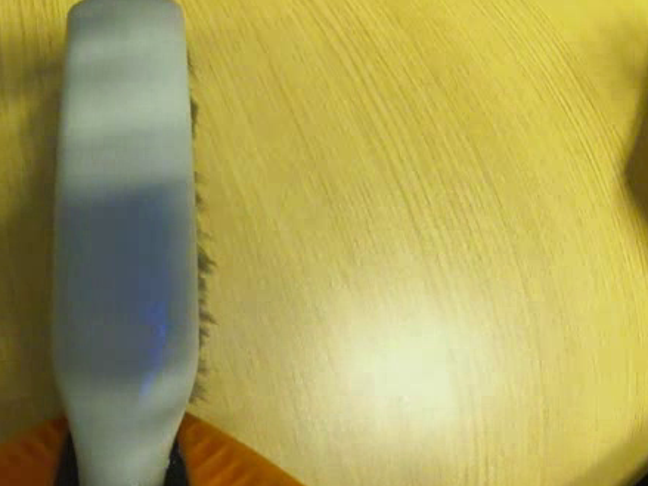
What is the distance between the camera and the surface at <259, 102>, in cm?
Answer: 18.0
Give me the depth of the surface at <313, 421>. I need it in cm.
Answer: 16.3
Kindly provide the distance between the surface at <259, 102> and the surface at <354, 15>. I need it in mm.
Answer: 74
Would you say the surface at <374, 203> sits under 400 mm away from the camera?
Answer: yes
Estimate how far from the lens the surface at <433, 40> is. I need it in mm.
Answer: 208
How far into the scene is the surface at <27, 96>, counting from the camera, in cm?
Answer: 15.5
